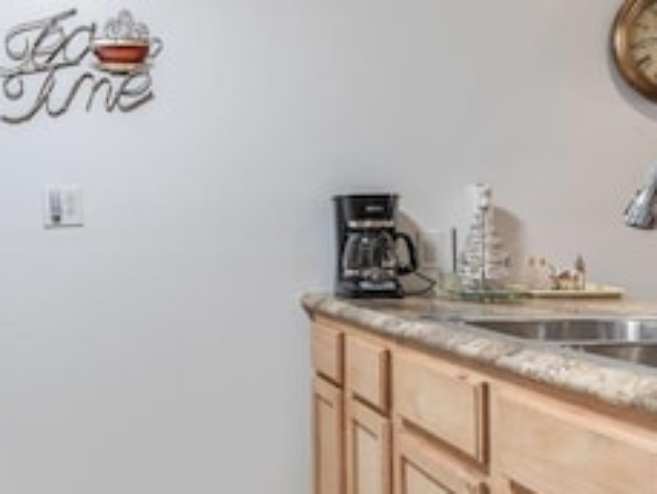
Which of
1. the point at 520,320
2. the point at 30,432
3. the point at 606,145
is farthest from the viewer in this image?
the point at 606,145

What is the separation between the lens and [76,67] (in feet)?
8.39

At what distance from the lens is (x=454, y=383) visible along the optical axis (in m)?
1.71

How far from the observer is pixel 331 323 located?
252 cm

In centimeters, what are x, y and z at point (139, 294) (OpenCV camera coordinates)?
(-58, 15, 263)

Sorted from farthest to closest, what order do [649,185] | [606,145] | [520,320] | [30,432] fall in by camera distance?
[606,145], [30,432], [520,320], [649,185]

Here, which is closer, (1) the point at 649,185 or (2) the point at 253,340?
(1) the point at 649,185

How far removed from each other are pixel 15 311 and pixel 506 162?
1.60 metres

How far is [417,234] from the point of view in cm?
288

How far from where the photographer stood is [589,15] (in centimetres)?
302

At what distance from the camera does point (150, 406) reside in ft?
8.66

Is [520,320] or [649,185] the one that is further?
[520,320]

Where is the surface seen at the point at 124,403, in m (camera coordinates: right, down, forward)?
(-0.63, 0.48, 2.62)

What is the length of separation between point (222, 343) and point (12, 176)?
2.71 feet

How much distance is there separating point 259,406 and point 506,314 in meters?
0.89

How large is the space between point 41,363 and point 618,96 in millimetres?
1985

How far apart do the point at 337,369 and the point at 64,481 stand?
898 millimetres

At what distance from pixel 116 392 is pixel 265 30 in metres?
1.21

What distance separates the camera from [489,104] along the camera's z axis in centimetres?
295

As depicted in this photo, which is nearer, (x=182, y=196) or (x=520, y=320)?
(x=520, y=320)

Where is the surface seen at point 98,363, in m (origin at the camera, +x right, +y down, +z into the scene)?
(-0.70, 0.36, 2.60)

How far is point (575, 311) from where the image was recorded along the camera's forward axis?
2423 mm

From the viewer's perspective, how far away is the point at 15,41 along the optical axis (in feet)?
8.24
